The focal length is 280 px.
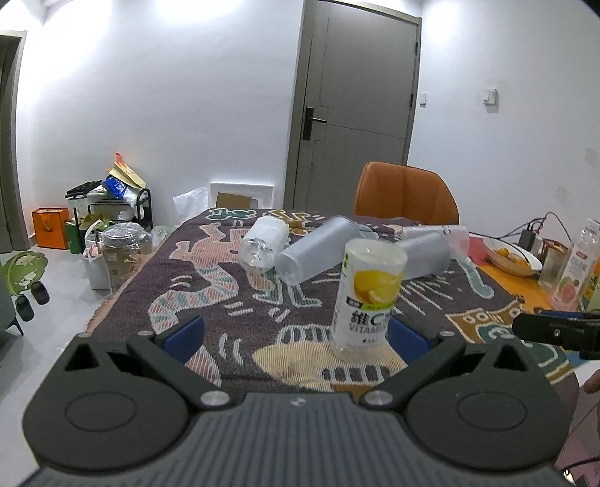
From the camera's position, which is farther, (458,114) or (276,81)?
(276,81)

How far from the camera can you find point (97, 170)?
1687mm

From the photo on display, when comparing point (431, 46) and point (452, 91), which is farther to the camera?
point (431, 46)

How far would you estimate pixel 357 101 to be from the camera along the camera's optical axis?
1690mm

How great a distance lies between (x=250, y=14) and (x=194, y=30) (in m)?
0.40

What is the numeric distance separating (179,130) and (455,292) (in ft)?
6.17

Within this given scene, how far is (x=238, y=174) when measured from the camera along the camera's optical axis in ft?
6.06

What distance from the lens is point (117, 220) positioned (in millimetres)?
1656

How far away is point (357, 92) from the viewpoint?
1.66m

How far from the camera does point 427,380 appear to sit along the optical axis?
0.215ft

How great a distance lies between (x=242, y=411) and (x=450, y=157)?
1.68 m

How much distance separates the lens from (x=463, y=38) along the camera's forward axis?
3.395 ft

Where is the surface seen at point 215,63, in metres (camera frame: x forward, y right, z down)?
(1.503, -0.556, -1.260)

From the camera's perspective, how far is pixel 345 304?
0.861 ft

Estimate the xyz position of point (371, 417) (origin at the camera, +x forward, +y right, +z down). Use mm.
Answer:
(52, 16, 37)

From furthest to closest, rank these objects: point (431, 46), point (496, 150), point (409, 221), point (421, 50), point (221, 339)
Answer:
point (421, 50) → point (431, 46) → point (496, 150) → point (409, 221) → point (221, 339)

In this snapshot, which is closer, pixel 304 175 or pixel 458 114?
pixel 458 114

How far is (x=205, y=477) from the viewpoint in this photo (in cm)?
3.5

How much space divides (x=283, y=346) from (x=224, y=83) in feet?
5.99

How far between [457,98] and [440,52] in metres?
0.42

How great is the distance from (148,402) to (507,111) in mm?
1440

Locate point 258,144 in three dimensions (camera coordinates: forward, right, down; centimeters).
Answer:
(177.5, -26.5, -71.5)

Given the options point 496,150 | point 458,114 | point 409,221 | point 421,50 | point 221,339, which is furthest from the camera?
point 421,50
